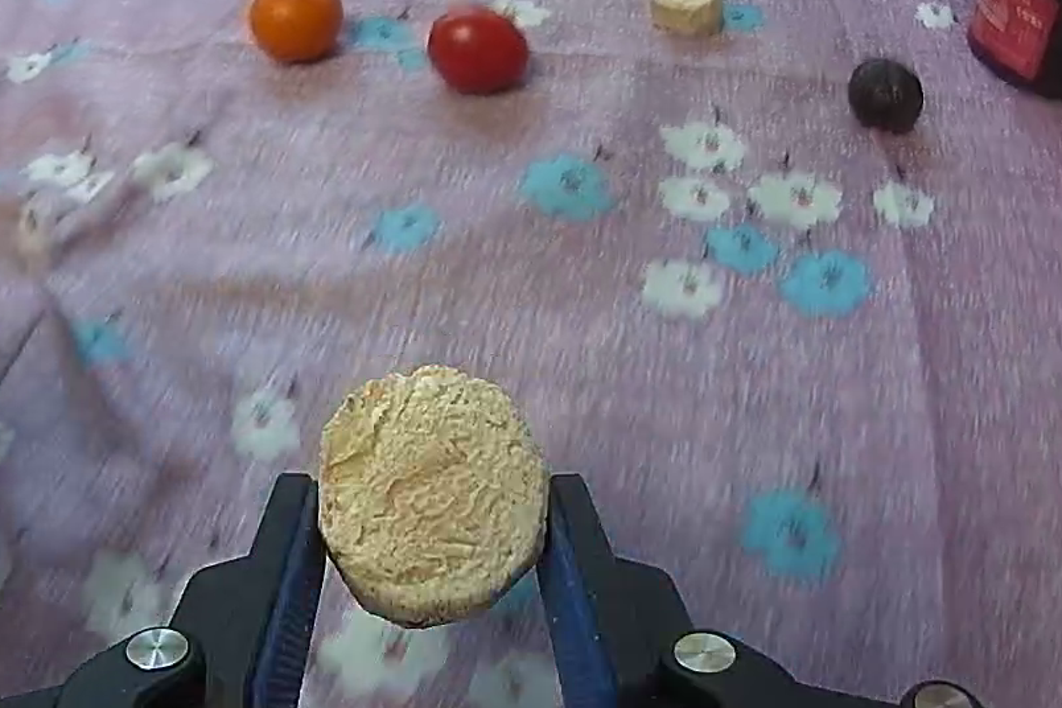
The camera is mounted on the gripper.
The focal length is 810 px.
**Question:** Please work out how wide the big pale round chunk at (429, 469) is. In millimetres, please. Format: JSON
**Answer:** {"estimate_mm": 32}

**Question:** Which one's nearer, the big pale round chunk at (429, 469) or the red label? Format: JSON
**Answer:** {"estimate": "big pale round chunk"}

**Question:** Distance, the red label at (1009, 23) to the big pale round chunk at (429, 469), in millimetres? Format: JSON
**Answer:** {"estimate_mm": 275}

**Question:** Planning a pinch grasp on the red tomato at (481, 52): how wide is it, in millimetres? Format: JSON
**Answer:** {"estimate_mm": 34}

**Question:** What distance is the orange fruit at (297, 16) from the camera at, in millimetres? Format: JSON
**Answer:** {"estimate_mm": 282}

